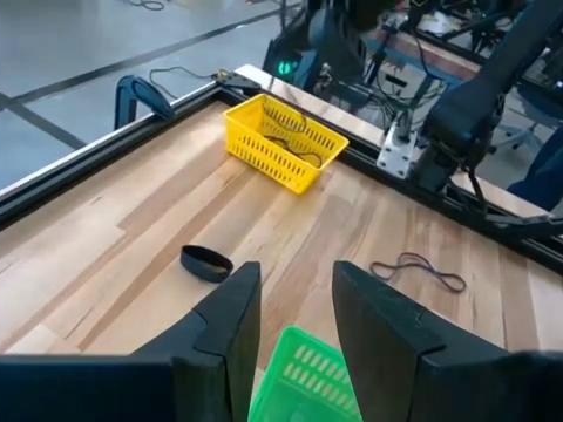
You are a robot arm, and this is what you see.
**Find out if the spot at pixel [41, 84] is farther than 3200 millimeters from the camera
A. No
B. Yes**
A. No

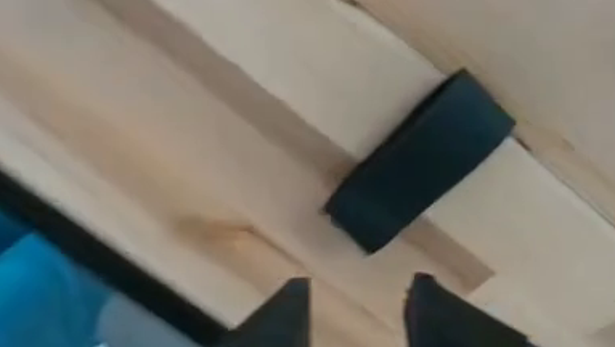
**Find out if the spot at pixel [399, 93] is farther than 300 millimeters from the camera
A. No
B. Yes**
A. No

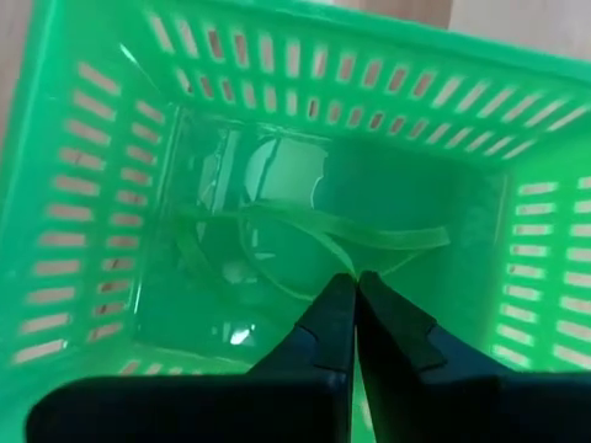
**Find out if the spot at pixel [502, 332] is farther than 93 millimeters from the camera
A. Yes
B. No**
A. Yes

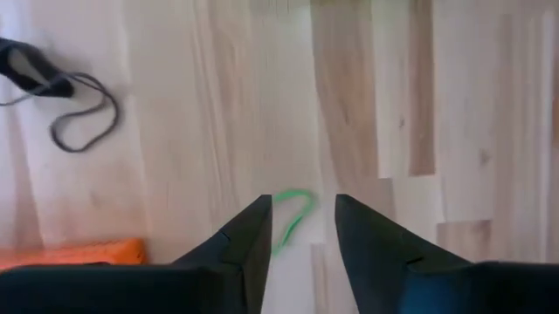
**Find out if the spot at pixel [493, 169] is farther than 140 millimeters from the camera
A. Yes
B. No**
A. Yes

